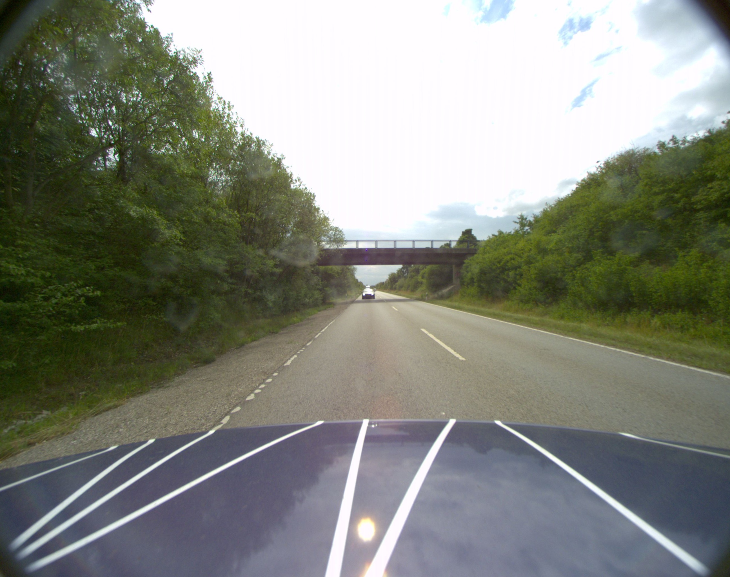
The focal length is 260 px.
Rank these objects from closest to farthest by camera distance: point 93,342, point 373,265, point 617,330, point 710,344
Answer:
point 93,342 → point 710,344 → point 617,330 → point 373,265

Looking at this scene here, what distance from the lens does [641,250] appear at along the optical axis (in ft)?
39.9

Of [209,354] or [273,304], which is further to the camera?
[273,304]

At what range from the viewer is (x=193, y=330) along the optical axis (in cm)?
844

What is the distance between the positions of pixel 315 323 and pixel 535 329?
984 centimetres

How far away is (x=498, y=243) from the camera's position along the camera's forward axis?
2389 centimetres

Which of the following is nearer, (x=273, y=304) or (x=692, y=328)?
(x=692, y=328)

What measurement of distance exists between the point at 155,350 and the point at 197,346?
1098 millimetres

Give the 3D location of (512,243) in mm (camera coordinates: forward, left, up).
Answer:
(21230, -12094, 3940)

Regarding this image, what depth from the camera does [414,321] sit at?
12133 millimetres

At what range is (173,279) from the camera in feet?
29.9

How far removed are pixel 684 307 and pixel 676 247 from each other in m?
4.45

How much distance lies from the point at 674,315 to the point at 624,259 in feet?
9.37

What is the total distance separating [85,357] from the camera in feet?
17.6

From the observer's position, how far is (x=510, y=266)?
62.1ft

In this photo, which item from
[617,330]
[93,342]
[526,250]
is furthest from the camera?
[526,250]

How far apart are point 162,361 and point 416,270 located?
2598 inches

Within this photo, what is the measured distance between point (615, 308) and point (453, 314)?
6.86 m

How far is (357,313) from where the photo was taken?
54.5ft

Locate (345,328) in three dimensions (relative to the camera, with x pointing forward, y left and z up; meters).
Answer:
(10.68, 0.88, -1.54)

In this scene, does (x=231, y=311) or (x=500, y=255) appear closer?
(x=231, y=311)

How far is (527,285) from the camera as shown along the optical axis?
16.0m

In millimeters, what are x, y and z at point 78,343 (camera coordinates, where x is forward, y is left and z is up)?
(5396, 6050, -1099)
